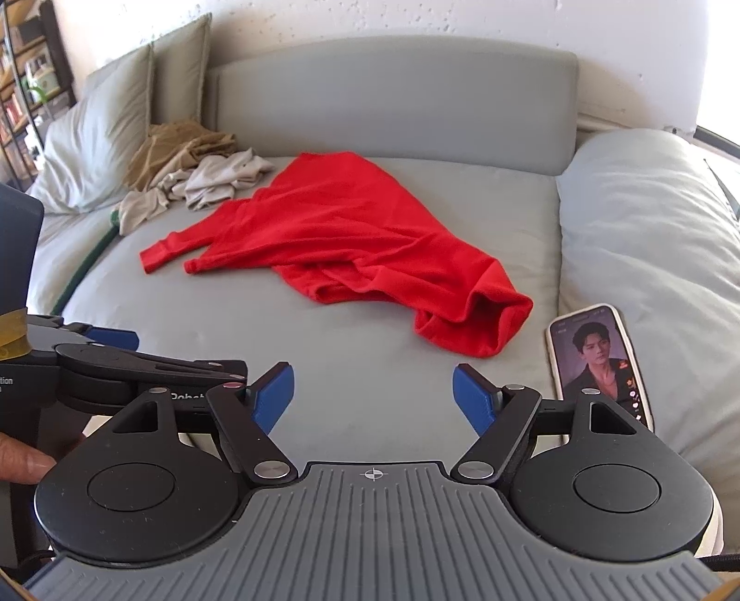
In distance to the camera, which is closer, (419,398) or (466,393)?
(466,393)

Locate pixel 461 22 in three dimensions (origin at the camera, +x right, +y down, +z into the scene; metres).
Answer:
(0.181, -0.589, 0.563)

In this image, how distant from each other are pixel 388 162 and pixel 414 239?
0.994ft

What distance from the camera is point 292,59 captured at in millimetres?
654

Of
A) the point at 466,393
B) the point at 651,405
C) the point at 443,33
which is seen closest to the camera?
the point at 466,393

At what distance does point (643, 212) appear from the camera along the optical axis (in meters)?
0.352

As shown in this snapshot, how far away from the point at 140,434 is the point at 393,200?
492mm

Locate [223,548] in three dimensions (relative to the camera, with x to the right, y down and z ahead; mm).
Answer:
(-23, 38, 37)

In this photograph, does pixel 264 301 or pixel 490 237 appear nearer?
pixel 264 301

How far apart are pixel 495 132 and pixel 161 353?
0.645 meters

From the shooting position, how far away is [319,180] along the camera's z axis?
1.959 ft

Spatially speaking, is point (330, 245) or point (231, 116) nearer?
point (330, 245)

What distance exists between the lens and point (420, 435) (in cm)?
26.3

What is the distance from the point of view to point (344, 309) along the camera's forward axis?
37.2 centimetres

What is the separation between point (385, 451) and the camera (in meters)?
0.255

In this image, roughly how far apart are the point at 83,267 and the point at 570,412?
0.796 meters

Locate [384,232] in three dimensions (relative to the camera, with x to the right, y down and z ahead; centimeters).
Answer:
(0.8, -7.9, 43.9)

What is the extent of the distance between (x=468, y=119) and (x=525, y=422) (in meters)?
0.639

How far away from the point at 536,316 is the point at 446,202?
246 mm

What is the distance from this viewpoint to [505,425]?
0.074 metres

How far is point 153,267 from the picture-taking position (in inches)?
18.19

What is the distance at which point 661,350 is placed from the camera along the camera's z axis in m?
0.239

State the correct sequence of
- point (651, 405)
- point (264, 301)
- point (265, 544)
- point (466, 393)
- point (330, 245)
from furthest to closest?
point (330, 245), point (264, 301), point (651, 405), point (466, 393), point (265, 544)
